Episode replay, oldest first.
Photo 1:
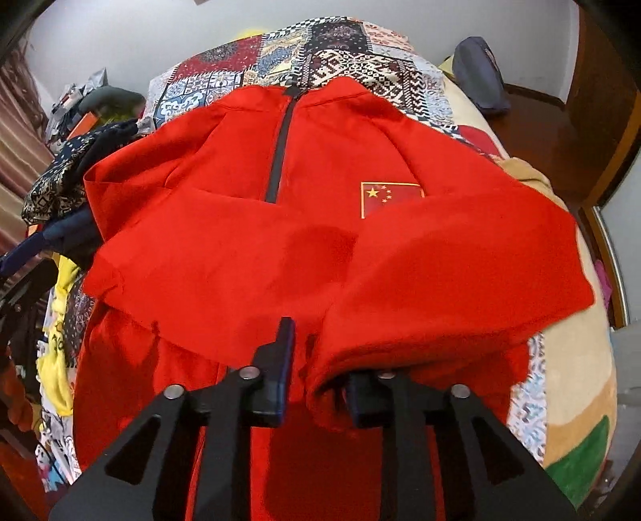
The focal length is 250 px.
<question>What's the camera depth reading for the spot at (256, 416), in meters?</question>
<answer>0.066 m.</answer>
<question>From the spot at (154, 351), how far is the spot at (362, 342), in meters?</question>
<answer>0.168 m.</answer>
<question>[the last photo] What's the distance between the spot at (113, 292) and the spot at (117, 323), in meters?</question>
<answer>0.039 m.</answer>
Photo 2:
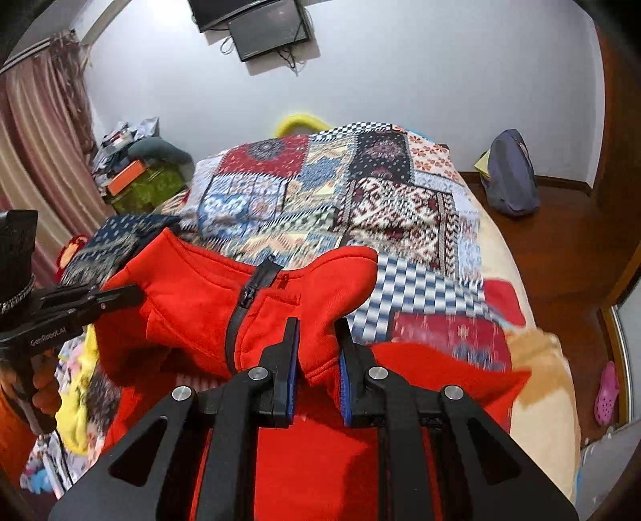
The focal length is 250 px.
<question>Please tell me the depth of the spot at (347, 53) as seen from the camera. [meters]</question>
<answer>0.900 m.</answer>
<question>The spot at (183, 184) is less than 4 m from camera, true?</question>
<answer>Yes.</answer>
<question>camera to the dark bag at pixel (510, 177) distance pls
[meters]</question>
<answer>0.898 m.</answer>
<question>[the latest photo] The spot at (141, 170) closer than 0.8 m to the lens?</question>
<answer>No.</answer>
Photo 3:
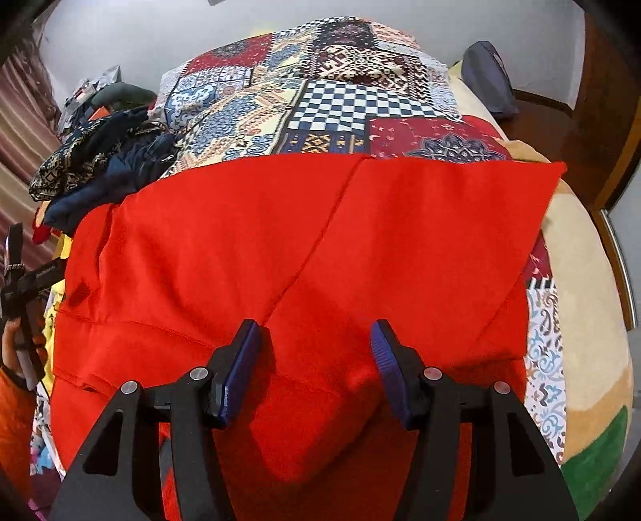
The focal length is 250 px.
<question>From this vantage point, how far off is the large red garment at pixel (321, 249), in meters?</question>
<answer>0.134 m.</answer>
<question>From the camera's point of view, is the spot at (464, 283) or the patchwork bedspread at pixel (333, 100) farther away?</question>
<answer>The patchwork bedspread at pixel (333, 100).</answer>
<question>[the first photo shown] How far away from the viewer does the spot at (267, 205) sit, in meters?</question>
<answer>0.216 m.</answer>
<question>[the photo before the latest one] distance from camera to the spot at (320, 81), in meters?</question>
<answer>1.047 m.</answer>
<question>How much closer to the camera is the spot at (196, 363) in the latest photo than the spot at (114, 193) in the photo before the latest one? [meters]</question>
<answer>1.055 m.</answer>
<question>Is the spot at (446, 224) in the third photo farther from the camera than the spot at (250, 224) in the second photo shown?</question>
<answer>No.</answer>
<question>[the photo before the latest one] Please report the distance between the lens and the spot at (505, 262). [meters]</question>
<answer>0.359 m.</answer>
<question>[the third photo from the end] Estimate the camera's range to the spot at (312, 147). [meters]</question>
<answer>0.234 m.</answer>
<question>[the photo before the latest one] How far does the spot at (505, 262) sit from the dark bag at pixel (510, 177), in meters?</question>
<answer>0.954 m.</answer>
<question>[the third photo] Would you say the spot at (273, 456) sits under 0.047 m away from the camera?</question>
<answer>No.</answer>
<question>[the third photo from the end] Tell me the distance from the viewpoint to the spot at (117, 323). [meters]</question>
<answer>0.181 m.</answer>
